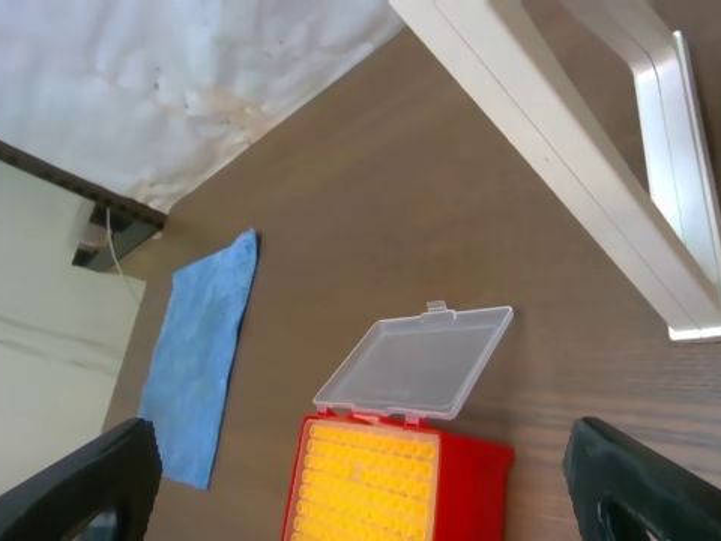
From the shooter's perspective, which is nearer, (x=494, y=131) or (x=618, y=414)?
(x=618, y=414)

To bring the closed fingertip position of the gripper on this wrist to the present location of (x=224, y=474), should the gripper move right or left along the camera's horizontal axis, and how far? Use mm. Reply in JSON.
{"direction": "left", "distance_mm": 140}

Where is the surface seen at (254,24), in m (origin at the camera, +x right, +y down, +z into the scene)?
(-0.120, -0.278, 0.555)

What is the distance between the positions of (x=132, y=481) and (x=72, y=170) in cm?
105.6

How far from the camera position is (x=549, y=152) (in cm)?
15.5

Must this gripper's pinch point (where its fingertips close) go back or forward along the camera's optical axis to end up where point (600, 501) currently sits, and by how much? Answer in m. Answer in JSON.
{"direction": "back", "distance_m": 0.018}

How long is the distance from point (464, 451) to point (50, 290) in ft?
5.71

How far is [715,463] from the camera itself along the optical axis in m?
0.20

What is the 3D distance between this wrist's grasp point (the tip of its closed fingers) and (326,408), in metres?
0.22

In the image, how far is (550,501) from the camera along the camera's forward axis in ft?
0.80

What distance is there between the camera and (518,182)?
1.078 feet

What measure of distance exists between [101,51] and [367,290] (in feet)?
1.68

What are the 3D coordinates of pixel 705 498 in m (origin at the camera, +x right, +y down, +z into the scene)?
(0.045, 0.030, 0.064)

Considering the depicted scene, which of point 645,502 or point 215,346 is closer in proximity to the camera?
point 645,502

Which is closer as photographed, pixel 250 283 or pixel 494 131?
pixel 494 131

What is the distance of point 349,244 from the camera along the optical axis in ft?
1.52

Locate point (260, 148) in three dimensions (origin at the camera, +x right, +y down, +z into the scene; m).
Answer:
(-0.150, -0.184, 0.738)

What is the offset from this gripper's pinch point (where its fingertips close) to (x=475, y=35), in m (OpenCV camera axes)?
(0.031, -0.095, 0.034)

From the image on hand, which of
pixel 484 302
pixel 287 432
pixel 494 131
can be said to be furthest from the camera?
pixel 287 432

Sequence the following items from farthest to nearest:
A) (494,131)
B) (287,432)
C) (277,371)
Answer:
(277,371)
(287,432)
(494,131)

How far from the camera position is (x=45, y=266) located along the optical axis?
1.62m

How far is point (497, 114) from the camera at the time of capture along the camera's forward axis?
14.9 centimetres

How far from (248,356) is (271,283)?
8.6 centimetres

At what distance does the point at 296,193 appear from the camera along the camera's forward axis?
589mm

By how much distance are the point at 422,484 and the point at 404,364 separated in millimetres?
91

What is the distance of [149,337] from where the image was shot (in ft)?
2.82

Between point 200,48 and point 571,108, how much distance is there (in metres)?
0.57
